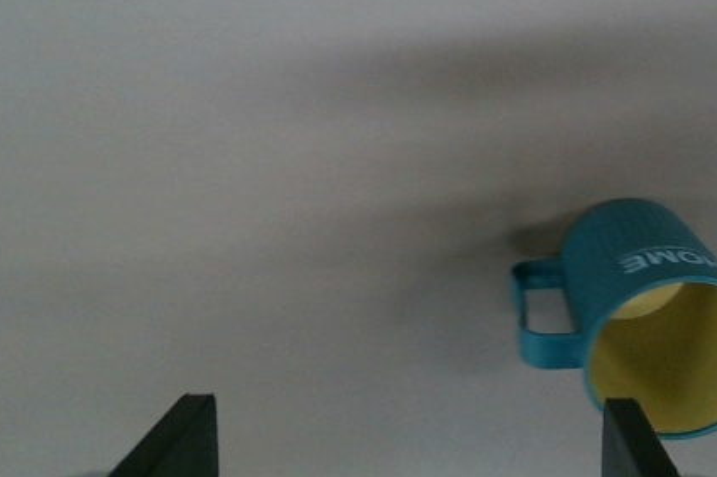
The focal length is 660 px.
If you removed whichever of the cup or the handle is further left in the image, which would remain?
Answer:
the cup
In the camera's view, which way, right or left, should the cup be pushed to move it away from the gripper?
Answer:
right
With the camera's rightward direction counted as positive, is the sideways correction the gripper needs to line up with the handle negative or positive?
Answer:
positive
